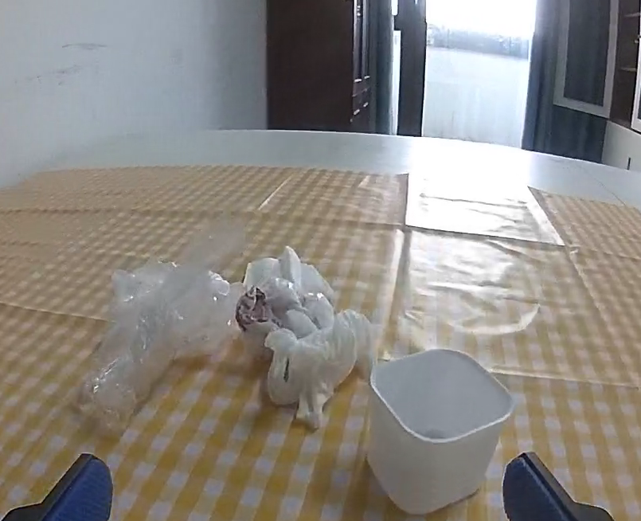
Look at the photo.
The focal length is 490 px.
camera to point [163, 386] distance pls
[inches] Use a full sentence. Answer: The distance from the camera to point [163, 386] comes out to 12.3 in.
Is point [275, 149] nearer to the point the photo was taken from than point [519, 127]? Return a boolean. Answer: true
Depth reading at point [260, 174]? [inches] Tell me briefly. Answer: The range from the camera to point [260, 174] is 31.4 in.
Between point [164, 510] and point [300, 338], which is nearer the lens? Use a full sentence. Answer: Measured from the camera, the closer of point [300, 338] and point [164, 510] is point [164, 510].
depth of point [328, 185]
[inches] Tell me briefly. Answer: Measured from the camera, point [328, 185] is 29.4 in away.
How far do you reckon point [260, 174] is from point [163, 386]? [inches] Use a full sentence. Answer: A string stretched from point [260, 174] to point [163, 386] would measure 21.1 in.
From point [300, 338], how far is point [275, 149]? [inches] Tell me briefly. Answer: The Euclidean distance from point [300, 338] to point [275, 149] measures 29.2 in.
